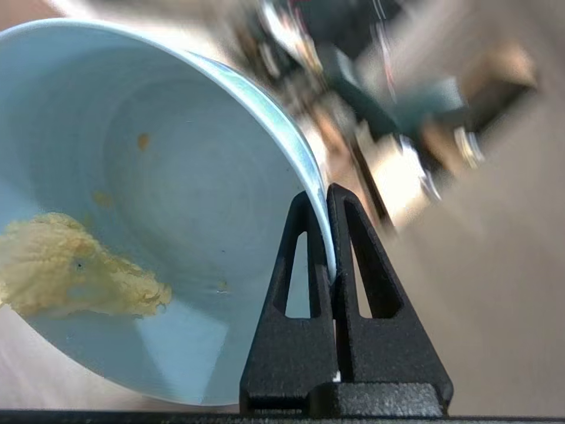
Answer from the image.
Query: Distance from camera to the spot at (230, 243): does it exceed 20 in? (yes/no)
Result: No.
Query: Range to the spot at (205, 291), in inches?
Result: Roughly 7.2 in from the viewpoint.
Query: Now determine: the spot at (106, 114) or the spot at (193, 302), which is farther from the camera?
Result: The farther one is the spot at (193, 302).
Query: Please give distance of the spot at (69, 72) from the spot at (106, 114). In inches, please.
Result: Somewhere around 1.0 in.
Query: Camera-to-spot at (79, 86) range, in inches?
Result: Roughly 5.0 in.
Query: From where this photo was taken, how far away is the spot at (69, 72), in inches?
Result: 4.7 in, roughly.
